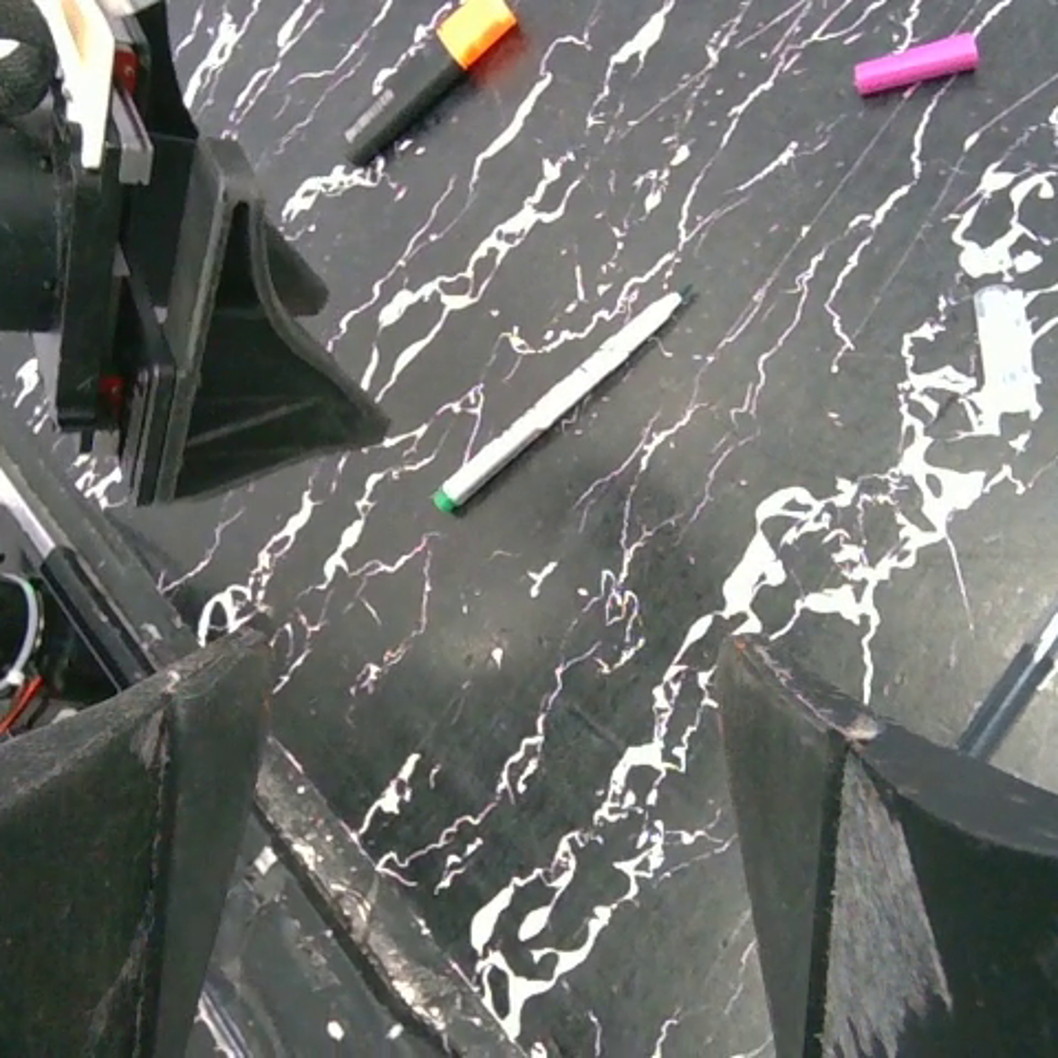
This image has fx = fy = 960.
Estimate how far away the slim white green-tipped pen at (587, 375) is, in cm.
38.6
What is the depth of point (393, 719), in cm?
39.3
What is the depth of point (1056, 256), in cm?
31.3
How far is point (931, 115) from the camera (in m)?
0.347
